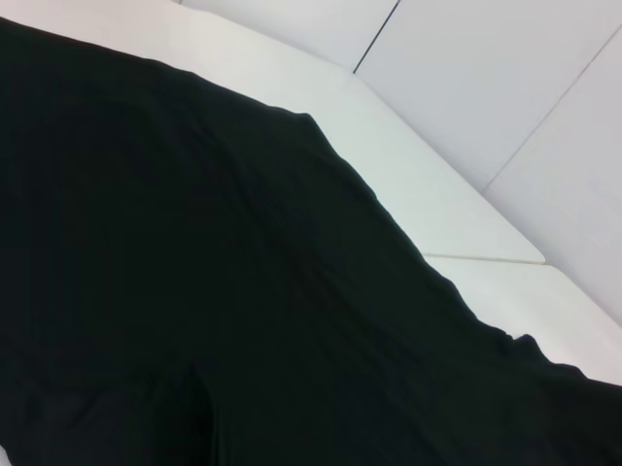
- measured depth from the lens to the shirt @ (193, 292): 0.406 metres
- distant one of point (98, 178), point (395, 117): point (395, 117)
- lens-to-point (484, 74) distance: 1.069 metres
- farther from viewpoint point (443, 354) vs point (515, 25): point (515, 25)
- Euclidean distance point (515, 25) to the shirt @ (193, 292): 0.868 metres
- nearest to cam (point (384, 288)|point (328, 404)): point (328, 404)
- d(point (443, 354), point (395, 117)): 0.713 metres
